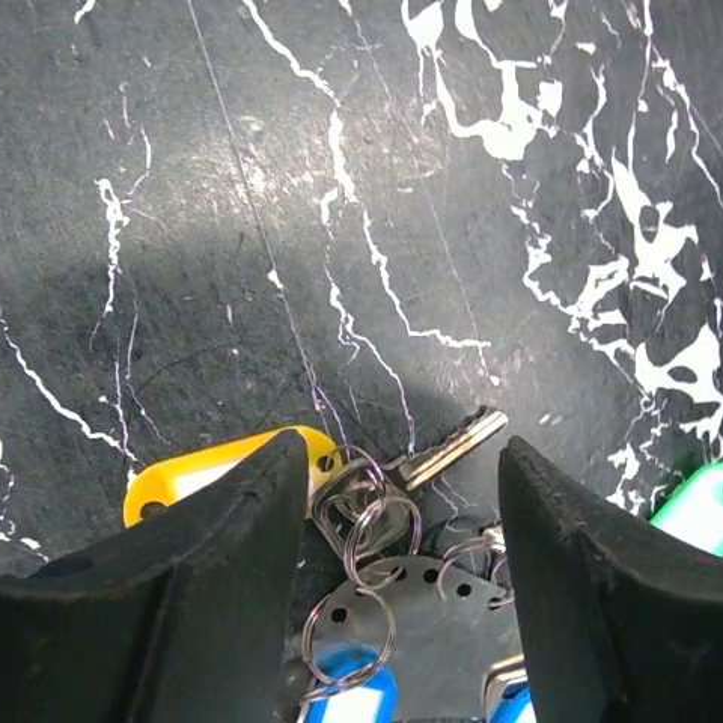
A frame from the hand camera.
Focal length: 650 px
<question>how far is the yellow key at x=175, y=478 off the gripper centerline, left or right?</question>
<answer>4.9 centimeters to the left</answer>
